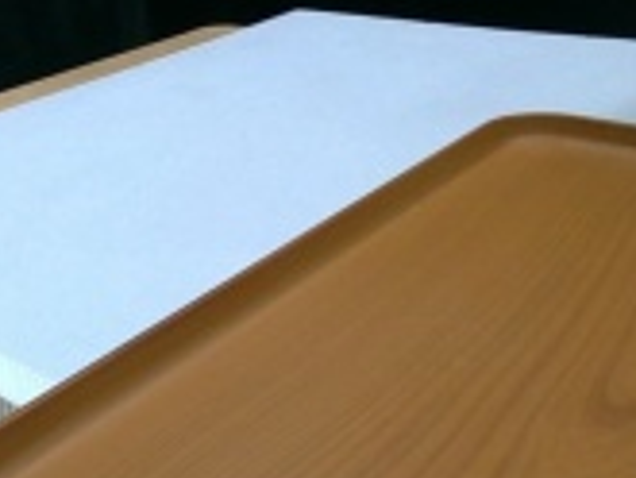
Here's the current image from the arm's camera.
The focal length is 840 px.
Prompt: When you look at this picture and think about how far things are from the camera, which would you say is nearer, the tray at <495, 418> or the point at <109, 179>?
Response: the tray at <495, 418>

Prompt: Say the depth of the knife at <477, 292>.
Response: I'd need a view that shows the knife, and this one doesn't.

